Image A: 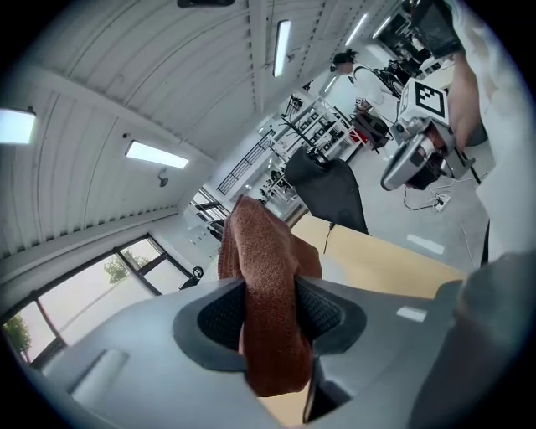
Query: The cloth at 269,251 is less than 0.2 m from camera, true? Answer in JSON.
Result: {"answer": true}
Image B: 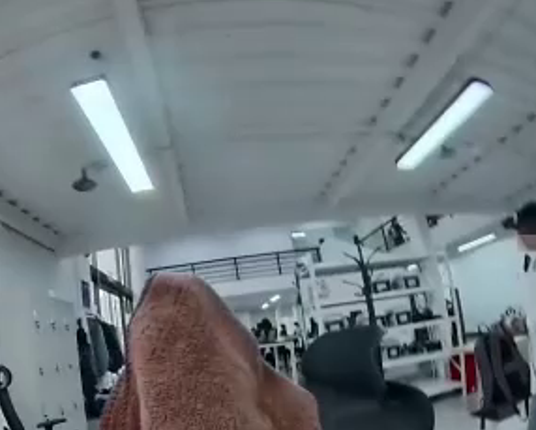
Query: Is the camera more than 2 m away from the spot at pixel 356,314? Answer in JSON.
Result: {"answer": true}
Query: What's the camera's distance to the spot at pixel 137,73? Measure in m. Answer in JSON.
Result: {"answer_m": 1.53}
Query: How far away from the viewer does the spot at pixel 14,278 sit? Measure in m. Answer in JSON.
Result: {"answer_m": 2.11}
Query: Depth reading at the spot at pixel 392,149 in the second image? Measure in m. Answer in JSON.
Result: {"answer_m": 3.12}
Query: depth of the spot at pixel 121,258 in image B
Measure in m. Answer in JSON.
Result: {"answer_m": 4.63}
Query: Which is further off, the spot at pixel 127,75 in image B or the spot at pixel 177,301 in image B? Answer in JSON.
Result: {"answer": "spot at pixel 127,75 in image B"}
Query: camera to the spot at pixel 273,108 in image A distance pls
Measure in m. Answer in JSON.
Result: {"answer_m": 2.91}
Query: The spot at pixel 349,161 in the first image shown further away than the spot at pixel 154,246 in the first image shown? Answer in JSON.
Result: {"answer": true}
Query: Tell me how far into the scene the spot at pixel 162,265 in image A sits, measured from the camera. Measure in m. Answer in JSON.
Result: {"answer_m": 2.03}
